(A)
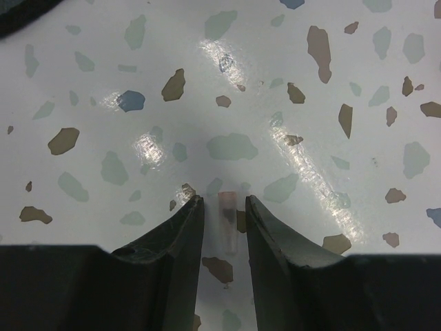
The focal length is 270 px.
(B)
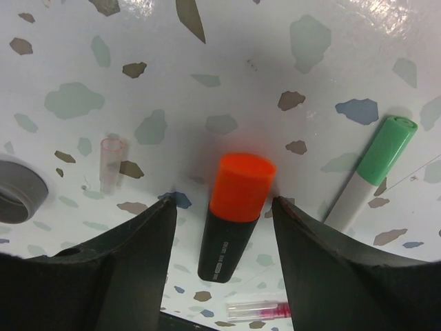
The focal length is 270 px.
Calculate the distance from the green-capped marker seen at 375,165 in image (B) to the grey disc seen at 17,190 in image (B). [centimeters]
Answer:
~17.7 centimetres
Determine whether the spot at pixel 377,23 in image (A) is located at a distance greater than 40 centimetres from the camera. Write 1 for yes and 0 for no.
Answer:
0
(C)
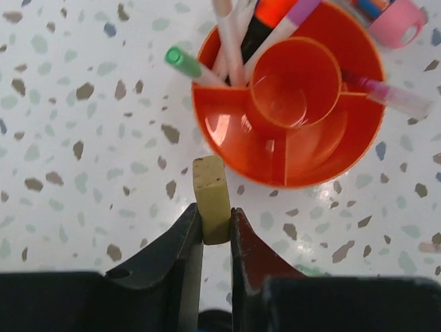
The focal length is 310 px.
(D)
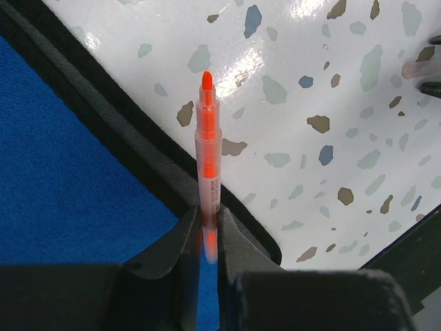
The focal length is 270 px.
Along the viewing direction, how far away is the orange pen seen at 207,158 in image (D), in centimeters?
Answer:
~10.5 centimetres
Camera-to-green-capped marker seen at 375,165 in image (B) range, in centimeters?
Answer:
~12.3 centimetres
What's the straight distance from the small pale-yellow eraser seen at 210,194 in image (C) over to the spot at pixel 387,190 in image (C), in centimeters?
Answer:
~27.0 centimetres
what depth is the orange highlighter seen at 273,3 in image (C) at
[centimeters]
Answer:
~21.9 centimetres
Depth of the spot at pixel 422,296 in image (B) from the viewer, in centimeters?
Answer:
~4.1 centimetres
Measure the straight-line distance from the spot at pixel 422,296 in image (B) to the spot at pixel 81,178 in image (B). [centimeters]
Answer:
~15.3 centimetres
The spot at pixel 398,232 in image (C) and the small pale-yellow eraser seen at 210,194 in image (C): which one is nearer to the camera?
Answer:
The small pale-yellow eraser seen at 210,194 in image (C)
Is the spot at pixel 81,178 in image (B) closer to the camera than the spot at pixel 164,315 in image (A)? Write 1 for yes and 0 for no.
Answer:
0
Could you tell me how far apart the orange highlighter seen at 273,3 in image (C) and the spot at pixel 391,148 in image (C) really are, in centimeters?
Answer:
~20.3 centimetres
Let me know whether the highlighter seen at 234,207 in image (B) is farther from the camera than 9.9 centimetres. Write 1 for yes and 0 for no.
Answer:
1
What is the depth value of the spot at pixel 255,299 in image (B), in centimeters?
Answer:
~22.4 centimetres
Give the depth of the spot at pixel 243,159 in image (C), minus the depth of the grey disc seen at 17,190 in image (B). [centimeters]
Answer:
16.5 centimetres
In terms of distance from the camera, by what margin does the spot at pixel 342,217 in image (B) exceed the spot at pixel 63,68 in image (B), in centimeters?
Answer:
~3.9 centimetres
